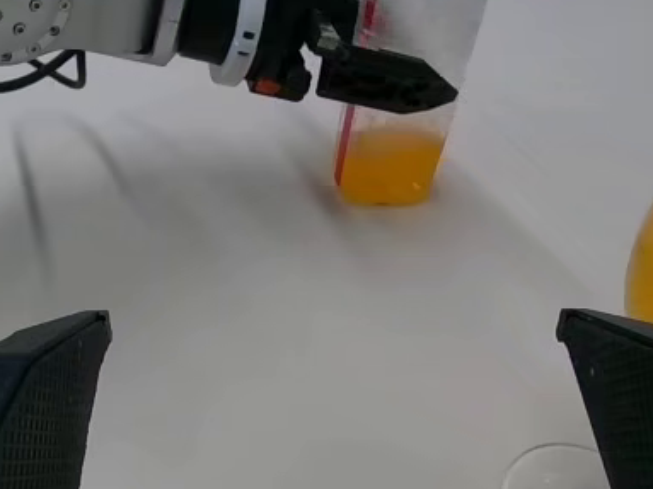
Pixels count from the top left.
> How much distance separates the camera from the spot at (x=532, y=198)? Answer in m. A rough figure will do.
0.43 m
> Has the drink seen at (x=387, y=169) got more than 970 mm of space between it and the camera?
no
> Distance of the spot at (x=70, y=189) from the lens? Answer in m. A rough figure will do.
0.38 m
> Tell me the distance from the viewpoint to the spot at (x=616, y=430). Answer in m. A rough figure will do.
0.09 m
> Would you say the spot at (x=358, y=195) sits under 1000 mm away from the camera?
yes
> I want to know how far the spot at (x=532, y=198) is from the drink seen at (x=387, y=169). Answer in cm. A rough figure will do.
10 cm
